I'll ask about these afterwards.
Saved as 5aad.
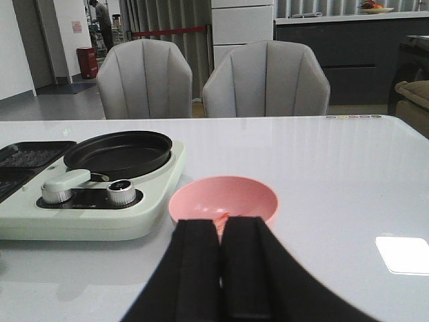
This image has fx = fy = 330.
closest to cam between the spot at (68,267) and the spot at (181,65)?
The spot at (68,267) is closer.

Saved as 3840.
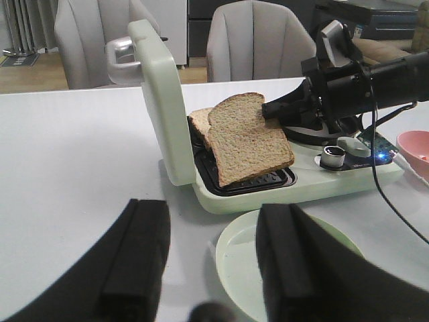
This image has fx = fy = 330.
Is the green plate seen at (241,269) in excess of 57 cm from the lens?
nope

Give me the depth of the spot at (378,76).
It's roughly 39.3 cm from the lens.

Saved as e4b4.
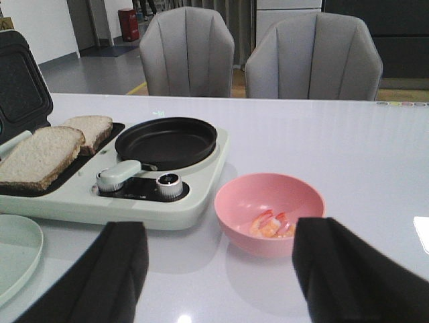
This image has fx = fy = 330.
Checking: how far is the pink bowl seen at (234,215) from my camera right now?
Somewhere near 43.5 cm.

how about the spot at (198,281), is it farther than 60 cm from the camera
nope

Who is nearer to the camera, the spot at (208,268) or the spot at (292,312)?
The spot at (292,312).

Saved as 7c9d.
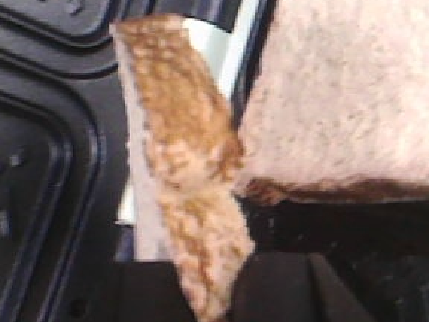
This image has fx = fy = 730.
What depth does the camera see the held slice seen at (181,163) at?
About 13.1 cm.

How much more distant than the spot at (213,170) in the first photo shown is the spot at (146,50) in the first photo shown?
117.5 cm.

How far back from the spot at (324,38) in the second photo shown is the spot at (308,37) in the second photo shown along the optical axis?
Just about 96.3 cm.

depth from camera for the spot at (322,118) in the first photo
Approximately 86.9 cm.

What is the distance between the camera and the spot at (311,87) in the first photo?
It's 122.0 cm away.

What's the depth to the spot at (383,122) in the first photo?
It's 80.9 cm away.

